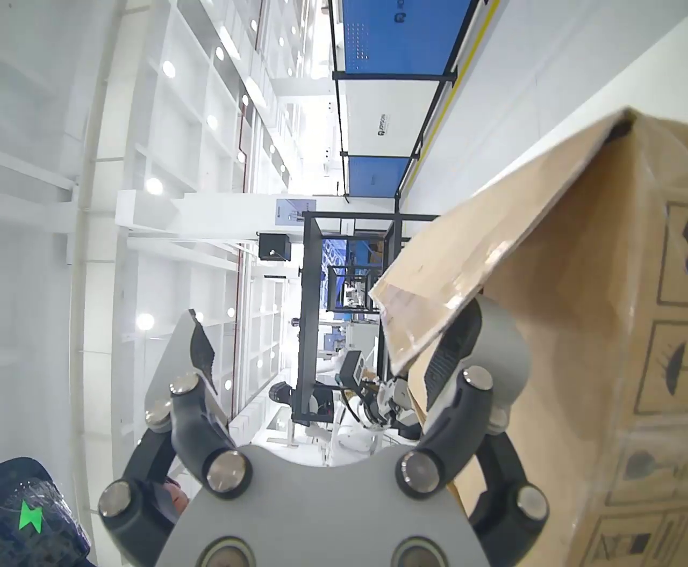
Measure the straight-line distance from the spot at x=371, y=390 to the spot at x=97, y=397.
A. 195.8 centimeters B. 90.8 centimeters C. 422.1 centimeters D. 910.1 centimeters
C
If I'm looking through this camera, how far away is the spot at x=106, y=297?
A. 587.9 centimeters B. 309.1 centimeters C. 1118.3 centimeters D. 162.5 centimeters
B
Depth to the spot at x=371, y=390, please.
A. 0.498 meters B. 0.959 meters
A
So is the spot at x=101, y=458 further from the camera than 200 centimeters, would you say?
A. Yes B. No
A
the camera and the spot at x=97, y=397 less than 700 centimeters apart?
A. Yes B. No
A
